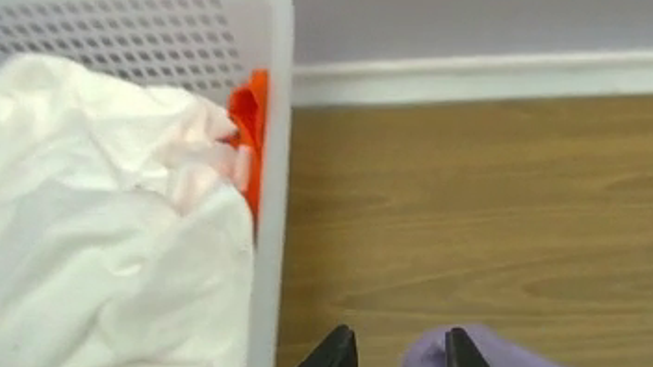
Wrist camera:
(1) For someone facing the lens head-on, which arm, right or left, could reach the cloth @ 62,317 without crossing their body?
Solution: Right
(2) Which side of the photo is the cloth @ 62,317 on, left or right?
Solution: Left
